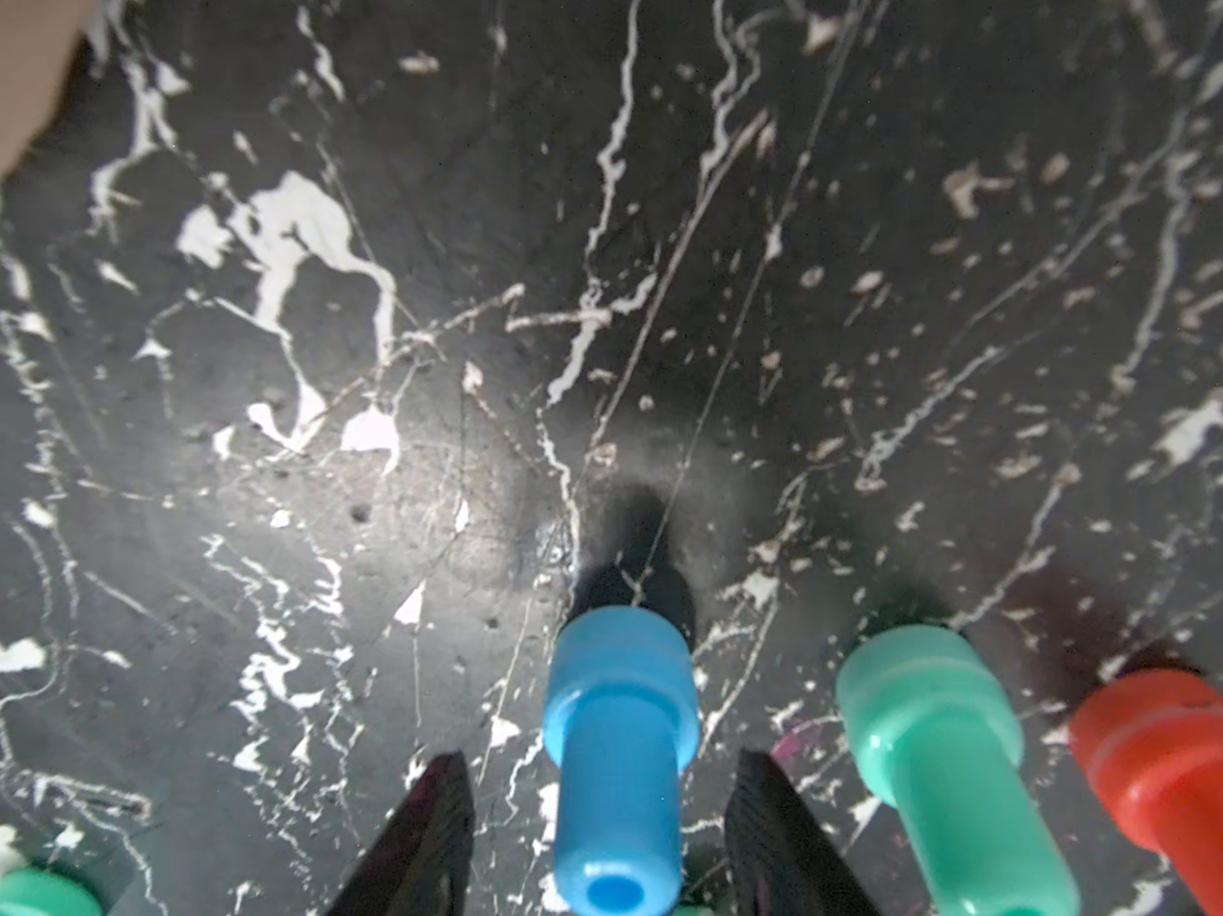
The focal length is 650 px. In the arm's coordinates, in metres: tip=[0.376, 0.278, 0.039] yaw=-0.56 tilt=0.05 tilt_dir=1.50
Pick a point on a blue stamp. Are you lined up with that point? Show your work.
Blue stamp: at (614, 784)
Where the gripper would land: (610, 787)
Offset right in the picture ≈ 0.001 m
Offset up in the picture ≈ 0.006 m
Picture right, in the arm's axes = (cos(yaw), sin(yaw)) = (cos(-0.56), sin(-0.56)) = (0.847, -0.531)
Picture up, in the arm's axes = (-sin(yaw), cos(yaw)) = (0.531, 0.847)
Move = offset right × picture right + offset up × picture up = 0.001 × (0.847, -0.531) + 0.006 × (0.531, 0.847) = (0.004, 0.005) m
New position = tip + move = (0.376, 0.278) + (0.004, 0.005) = (0.380, 0.283) m
Length of the move = √(0.004² + 0.005²) = 0.006 m
Lined up (within 0.02 m)? 0.006 < 0.02, so yes
